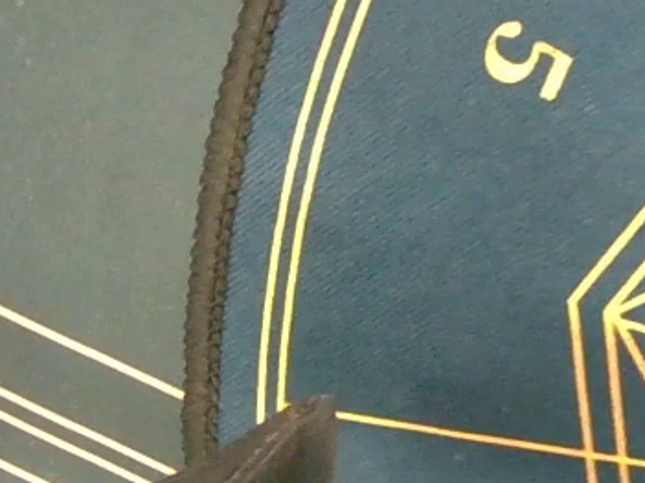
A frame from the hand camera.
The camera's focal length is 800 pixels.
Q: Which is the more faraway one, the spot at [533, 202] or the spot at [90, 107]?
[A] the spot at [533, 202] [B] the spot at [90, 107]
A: [B] the spot at [90, 107]
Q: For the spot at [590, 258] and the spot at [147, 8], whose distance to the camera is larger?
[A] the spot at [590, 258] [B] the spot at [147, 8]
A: [B] the spot at [147, 8]
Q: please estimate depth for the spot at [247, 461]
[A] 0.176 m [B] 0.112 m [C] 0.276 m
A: [B] 0.112 m
